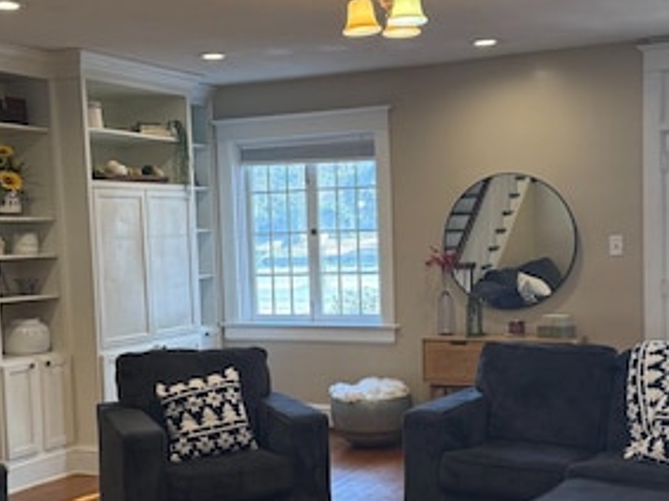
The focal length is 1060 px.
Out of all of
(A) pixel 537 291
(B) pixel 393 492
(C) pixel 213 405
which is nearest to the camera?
(C) pixel 213 405

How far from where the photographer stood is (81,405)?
6029 millimetres

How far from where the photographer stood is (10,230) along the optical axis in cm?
601

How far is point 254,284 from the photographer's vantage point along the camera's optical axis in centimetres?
757

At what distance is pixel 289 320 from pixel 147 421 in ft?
9.96

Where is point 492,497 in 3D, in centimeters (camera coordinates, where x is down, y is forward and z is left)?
(100, 426, -64)

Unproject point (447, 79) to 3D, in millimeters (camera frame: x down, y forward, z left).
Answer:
(-1058, 6680, -705)

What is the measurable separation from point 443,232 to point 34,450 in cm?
281

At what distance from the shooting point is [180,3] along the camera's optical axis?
4676 millimetres

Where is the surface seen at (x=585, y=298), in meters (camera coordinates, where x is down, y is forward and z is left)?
(0.29, 6.33, -1.49)

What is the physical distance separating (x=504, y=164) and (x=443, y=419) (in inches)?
98.4

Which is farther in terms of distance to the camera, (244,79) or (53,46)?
(244,79)

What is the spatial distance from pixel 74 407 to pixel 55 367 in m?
0.27

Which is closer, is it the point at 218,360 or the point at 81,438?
the point at 218,360

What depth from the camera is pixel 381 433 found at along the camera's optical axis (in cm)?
654

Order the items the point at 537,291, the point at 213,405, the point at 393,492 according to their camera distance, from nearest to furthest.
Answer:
the point at 213,405 < the point at 393,492 < the point at 537,291

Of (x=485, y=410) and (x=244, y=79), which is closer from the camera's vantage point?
(x=485, y=410)

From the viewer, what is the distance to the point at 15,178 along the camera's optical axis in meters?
5.83

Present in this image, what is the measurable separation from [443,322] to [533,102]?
4.80 feet

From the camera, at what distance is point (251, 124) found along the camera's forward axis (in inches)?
288

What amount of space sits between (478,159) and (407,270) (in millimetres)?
858

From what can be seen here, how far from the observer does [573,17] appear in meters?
5.31

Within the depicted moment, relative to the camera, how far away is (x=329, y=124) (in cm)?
704
